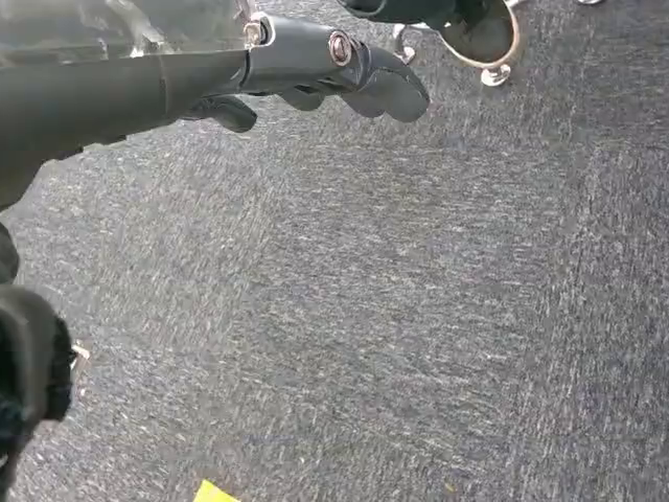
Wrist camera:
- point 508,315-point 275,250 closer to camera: Point 508,315
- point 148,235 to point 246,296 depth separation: 21.2 cm
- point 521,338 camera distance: 58.0 cm
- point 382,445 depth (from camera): 59.9 cm
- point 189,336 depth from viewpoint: 83.7 cm
